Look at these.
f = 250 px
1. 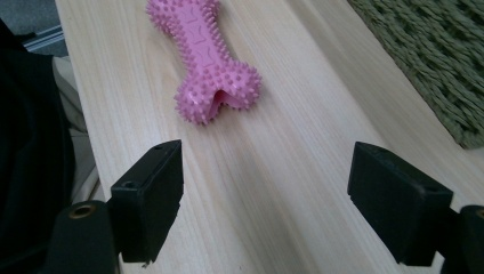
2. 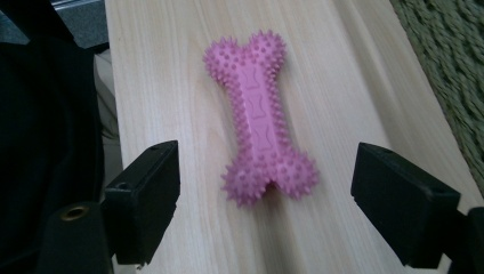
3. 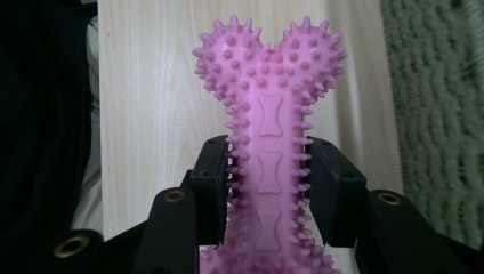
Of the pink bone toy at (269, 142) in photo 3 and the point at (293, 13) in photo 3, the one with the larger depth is the point at (293, 13) in photo 3.
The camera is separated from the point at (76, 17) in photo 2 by 1118 mm.
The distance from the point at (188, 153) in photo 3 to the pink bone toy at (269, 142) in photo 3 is 131 mm.
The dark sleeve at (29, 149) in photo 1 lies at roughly 235 mm from the camera.
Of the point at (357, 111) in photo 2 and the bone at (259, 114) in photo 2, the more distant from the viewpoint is the point at (357, 111) in photo 2.
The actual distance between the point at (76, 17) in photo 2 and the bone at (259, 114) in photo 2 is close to 1338 mm.
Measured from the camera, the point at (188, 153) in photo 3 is 196 mm away.
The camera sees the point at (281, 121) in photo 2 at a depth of 156 mm.
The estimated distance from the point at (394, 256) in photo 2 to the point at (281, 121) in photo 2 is 108 mm.
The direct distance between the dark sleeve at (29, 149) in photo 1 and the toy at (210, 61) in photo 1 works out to 205 mm.
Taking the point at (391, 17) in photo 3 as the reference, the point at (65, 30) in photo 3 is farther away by 110 mm.
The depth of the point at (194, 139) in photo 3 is 197 mm.
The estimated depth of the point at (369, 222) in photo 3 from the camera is 61 mm.
